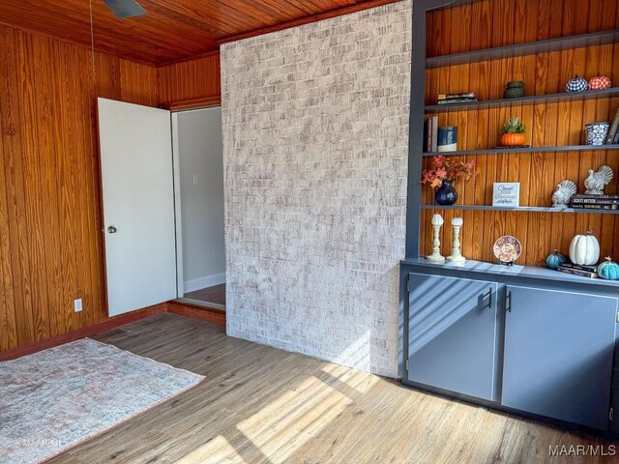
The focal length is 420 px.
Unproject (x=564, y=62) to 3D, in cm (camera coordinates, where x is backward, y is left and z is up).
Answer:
(-247, -150, 100)

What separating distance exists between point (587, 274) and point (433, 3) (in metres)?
1.84

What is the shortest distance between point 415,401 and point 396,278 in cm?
79

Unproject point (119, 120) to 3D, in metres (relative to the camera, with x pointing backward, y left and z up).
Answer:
(-3.87, 1.74, 1.02)

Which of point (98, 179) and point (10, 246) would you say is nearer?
point (10, 246)

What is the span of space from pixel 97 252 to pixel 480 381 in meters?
3.42

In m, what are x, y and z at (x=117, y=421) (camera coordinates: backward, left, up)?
(-2.46, 1.12, -1.11)

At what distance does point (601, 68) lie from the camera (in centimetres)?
239

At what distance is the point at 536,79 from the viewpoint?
2.56 meters

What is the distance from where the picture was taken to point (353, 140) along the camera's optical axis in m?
3.01

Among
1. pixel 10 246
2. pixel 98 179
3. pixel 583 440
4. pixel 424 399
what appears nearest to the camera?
pixel 583 440

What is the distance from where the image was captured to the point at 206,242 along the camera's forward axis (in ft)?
17.6

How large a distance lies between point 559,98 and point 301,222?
1.88 metres

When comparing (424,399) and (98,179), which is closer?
(424,399)

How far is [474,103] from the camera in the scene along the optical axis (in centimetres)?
258

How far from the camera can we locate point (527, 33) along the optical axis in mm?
2541

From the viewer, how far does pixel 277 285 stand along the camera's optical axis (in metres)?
3.50

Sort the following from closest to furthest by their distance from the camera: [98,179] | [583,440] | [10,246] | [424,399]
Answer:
[583,440]
[424,399]
[10,246]
[98,179]

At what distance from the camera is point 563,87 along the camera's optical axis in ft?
8.14

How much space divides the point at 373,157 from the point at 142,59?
8.93 ft

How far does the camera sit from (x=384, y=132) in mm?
2877

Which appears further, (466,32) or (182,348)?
(182,348)

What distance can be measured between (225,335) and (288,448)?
1753mm
